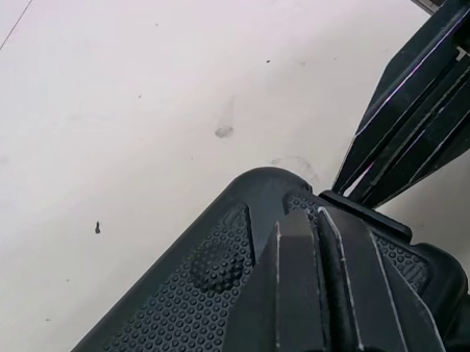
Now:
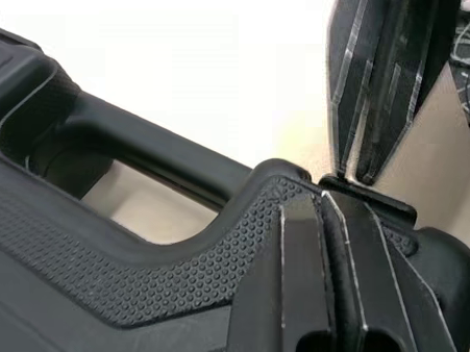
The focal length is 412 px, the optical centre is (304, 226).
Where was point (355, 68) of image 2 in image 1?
moved
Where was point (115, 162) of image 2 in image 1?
hidden
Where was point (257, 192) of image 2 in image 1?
moved
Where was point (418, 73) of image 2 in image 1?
moved
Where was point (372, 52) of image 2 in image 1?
moved
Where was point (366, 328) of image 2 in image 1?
on the gripper
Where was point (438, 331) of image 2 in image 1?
on the gripper
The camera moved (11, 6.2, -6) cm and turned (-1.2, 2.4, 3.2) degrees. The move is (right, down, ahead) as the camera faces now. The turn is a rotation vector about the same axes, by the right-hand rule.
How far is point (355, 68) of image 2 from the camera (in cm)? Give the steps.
Match in image 1: it moved, so can't triangulate
Estimated depth: about 10.5 cm
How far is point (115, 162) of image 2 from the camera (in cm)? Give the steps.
Match in image 1: hidden, so can't triangulate
Estimated depth: about 19.1 cm
